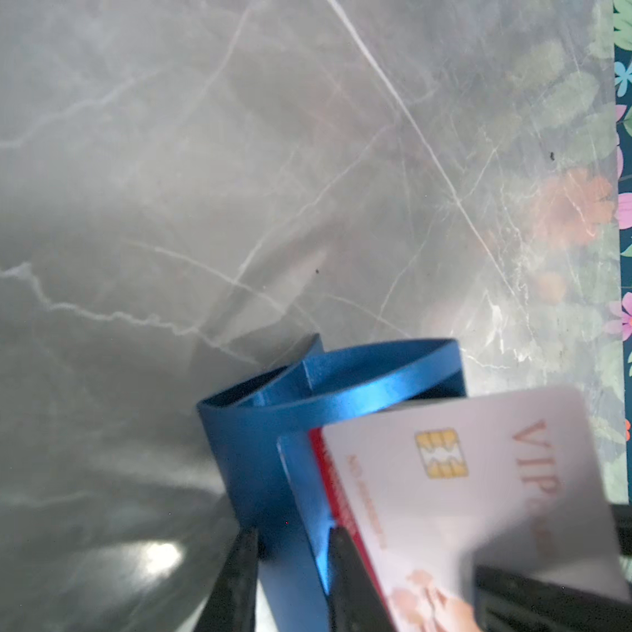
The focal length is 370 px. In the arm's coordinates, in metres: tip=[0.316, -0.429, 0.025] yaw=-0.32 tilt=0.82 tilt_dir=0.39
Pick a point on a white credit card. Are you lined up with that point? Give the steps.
White credit card: at (466, 482)
Spot straight below the gripper: (269, 534)
Offset right in the picture ≈ 0.016 m
Offset up in the picture ≈ 0.021 m
Picture right, in the arm's axes = (cos(yaw), sin(yaw)) = (cos(-0.32), sin(-0.32)) = (0.949, -0.315)
Picture up, in the arm's axes = (-sin(yaw), cos(yaw)) = (0.315, 0.949)
Move = offset right * picture right + offset up * picture up = 0.016 * (0.949, -0.315) + 0.021 * (0.315, 0.949) = (0.022, 0.015) m
Goal = tip + move = (0.316, -0.429) + (0.022, 0.015) = (0.338, -0.414) m
Distance to move = sqrt(0.022^2 + 0.015^2) = 0.027 m
Lined up (within 0.02 m)? 0.027 >= 0.02, so no
